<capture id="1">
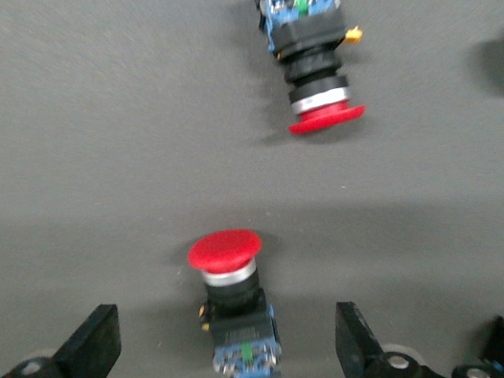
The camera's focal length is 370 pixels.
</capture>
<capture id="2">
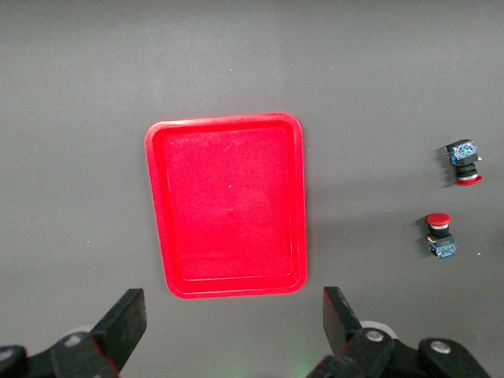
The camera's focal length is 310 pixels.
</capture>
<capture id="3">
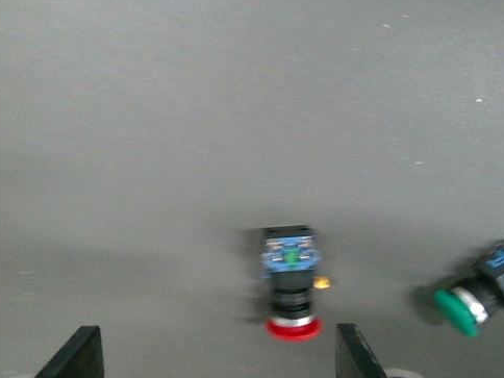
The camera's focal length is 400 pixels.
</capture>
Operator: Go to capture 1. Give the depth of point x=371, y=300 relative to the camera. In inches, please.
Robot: Roughly 8.8 inches
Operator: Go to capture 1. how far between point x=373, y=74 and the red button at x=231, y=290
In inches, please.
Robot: Roughly 5.4 inches
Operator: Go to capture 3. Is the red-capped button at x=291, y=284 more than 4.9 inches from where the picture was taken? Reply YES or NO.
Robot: YES
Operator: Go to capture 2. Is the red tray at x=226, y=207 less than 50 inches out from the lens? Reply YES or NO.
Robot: YES
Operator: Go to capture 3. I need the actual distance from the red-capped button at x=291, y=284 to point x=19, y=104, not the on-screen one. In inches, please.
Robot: Roughly 8.7 inches
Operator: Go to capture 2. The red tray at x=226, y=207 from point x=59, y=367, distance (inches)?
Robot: Roughly 18.7 inches
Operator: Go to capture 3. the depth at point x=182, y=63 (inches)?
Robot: Roughly 10.7 inches
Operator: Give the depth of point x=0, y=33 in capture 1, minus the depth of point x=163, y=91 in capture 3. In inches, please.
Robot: -3.5 inches
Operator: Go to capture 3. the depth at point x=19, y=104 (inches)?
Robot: Roughly 10.7 inches
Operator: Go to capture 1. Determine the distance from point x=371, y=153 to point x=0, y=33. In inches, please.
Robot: Roughly 8.1 inches
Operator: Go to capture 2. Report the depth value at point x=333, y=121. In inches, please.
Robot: Roughly 20.8 inches
